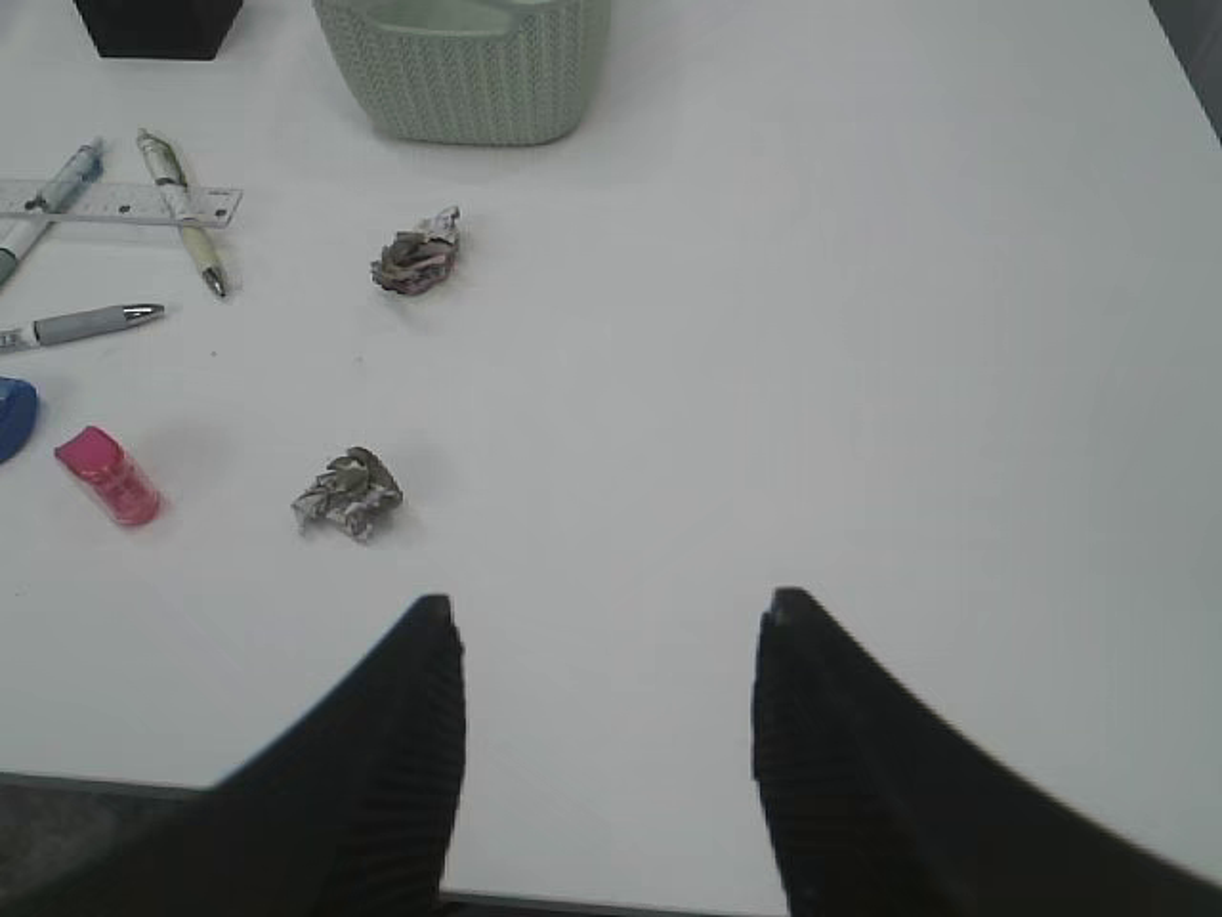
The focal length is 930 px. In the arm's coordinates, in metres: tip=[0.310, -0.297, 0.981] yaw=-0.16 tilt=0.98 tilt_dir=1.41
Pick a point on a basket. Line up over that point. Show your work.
Basket: pixel (468, 77)
Where the gripper would land: (592, 852)
Error right in the image ~ -0.061 m
Error up in the image ~ 0.359 m
Image right, in the arm's axes = (cos(yaw), sin(yaw)) = (cos(-0.16), sin(-0.16)) = (0.987, -0.159)
Image up, in the arm's axes = (-sin(yaw), cos(yaw)) = (0.159, 0.987)
Move = error right * image right + error up * image up = -0.061 * (0.987, -0.159) + 0.359 * (0.159, 0.987) = (-0.003, 0.364) m
New position = tip + move = (0.310, -0.297) + (-0.003, 0.364) = (0.307, 0.067) m
Distance to move = sqrt((-0.003)**2 + 0.364**2) = 0.364 m
Lined up to begin with (within 0.02 m)? 0.364 >= 0.02, so no
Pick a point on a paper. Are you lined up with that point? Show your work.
Paper: pixel (346, 491)
Where the gripper would land: (592, 852)
Error right in the image ~ -0.095 m
Error up in the image ~ 0.128 m
Image right, in the arm's axes = (cos(yaw), sin(yaw)) = (cos(-0.16), sin(-0.16)) = (0.987, -0.159)
Image up, in the arm's axes = (-sin(yaw), cos(yaw)) = (0.159, 0.987)
Move = error right * image right + error up * image up = -0.095 * (0.987, -0.159) + 0.128 * (0.159, 0.987) = (-0.073, 0.141) m
New position = tip + move = (0.310, -0.297) + (-0.073, 0.141) = (0.237, -0.156) m
Distance to move = sqrt((-0.073)**2 + 0.141**2) = 0.159 m
Lined up (within 0.02 m)? 0.159 >= 0.02, so no
